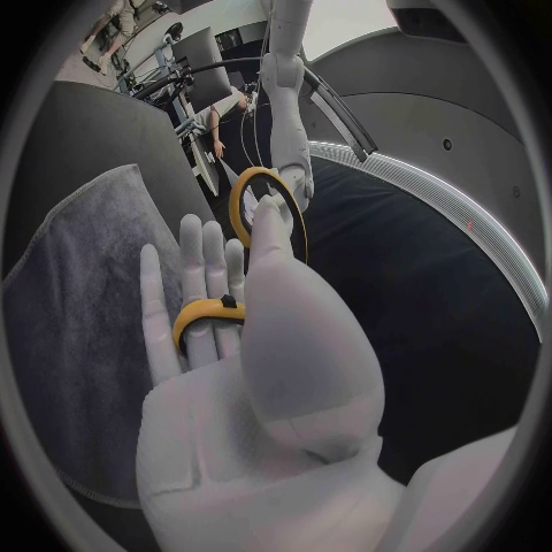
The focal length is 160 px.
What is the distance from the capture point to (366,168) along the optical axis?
5.147 ft

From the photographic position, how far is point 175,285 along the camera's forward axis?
221mm

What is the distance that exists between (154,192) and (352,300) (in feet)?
3.394

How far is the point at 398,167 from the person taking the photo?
1134mm

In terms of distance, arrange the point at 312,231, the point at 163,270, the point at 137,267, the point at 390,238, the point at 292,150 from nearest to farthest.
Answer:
the point at 137,267
the point at 163,270
the point at 292,150
the point at 390,238
the point at 312,231

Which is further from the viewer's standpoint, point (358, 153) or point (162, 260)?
point (358, 153)

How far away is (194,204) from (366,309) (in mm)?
980

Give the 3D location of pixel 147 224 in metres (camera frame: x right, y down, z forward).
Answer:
(-0.191, -0.063, 0.188)

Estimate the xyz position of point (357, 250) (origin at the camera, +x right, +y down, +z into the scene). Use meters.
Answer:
(0.653, -0.160, 1.082)

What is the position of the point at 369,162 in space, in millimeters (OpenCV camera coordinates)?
(1178, -1096, 1463)

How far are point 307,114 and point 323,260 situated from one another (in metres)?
2.053

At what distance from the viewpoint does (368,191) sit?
1403 mm

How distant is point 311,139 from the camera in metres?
2.166

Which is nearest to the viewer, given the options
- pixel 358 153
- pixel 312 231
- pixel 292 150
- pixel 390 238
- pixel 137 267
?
pixel 137 267

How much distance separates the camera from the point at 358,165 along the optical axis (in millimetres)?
1662

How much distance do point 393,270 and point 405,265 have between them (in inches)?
3.96

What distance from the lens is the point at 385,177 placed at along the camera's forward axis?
1361 millimetres

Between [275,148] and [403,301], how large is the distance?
962mm

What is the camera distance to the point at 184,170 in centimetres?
44.2

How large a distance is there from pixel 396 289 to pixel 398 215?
2.187ft

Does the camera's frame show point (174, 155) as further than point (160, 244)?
Yes

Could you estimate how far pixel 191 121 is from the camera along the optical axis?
850mm

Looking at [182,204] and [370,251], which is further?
[370,251]
